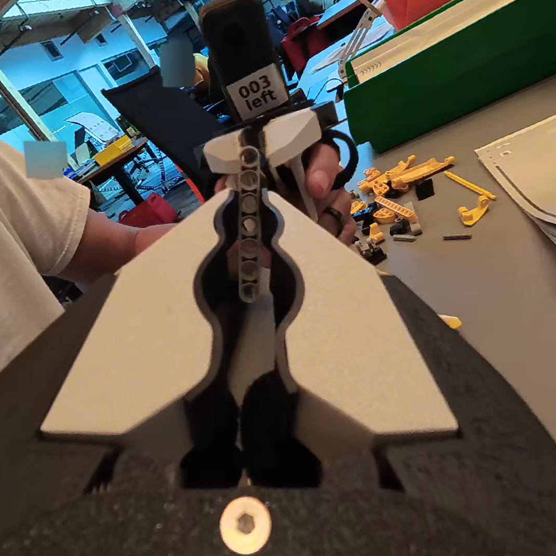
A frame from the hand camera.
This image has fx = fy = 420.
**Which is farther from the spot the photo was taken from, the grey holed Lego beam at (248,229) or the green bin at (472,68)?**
the green bin

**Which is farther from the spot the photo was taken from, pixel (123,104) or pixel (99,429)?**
pixel (123,104)

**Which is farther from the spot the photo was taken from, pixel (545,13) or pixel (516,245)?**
pixel (545,13)

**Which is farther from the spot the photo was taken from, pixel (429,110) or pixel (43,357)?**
pixel (429,110)

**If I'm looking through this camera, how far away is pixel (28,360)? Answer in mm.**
74 millimetres

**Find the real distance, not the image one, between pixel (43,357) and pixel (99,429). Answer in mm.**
20 millimetres

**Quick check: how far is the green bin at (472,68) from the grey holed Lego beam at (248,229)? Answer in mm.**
484 millimetres

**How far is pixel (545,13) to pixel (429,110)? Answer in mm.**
146 millimetres

